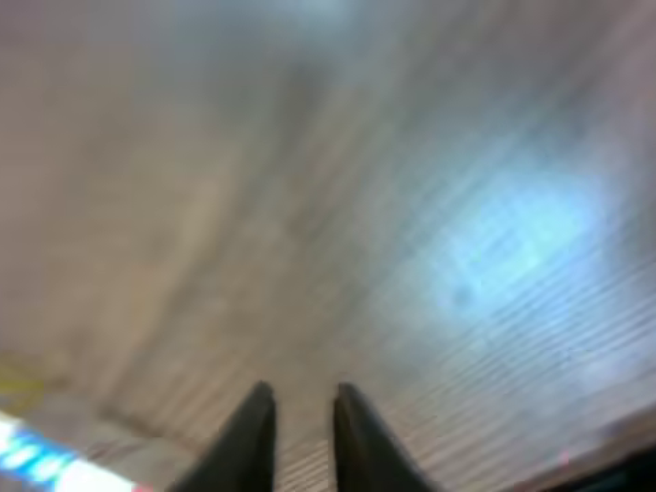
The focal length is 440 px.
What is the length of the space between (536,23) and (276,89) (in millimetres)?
71

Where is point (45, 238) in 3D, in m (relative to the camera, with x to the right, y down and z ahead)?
(-0.109, -0.003, 0.165)

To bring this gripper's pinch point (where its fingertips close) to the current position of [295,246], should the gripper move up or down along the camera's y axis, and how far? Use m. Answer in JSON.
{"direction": "up", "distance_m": 0.034}

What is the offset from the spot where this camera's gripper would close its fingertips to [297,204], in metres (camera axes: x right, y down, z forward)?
(-0.005, -0.048, 0.053)

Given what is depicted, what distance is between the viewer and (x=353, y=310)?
0.548ft

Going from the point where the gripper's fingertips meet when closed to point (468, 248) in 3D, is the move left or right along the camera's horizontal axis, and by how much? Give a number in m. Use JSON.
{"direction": "right", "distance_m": 0.052}

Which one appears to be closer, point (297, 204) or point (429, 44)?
point (429, 44)

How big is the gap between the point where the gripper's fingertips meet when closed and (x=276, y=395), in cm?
10.4

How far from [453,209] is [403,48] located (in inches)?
2.02

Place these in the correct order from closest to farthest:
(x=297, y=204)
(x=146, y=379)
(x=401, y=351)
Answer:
(x=297, y=204) < (x=401, y=351) < (x=146, y=379)

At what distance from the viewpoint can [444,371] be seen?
177 mm

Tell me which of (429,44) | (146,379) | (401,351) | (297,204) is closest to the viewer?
(429,44)

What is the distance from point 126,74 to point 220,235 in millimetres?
60

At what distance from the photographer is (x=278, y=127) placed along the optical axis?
0.446 feet

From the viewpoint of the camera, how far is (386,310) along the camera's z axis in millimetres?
166

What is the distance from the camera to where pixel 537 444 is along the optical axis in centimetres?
19.1

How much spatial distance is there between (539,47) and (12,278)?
20.6 centimetres

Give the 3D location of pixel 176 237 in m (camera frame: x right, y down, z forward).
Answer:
(-0.055, -0.003, 0.159)

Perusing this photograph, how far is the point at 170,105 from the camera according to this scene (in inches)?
5.33

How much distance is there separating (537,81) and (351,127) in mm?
52

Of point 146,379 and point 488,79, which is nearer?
point 488,79

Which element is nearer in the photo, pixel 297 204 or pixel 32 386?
pixel 297 204

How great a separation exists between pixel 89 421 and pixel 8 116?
0.15 meters

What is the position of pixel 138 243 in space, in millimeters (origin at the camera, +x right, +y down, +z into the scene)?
(-71, -1, 162)

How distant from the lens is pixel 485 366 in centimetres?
17.3

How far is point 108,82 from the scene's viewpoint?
0.13 meters

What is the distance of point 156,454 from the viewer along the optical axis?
0.733 ft
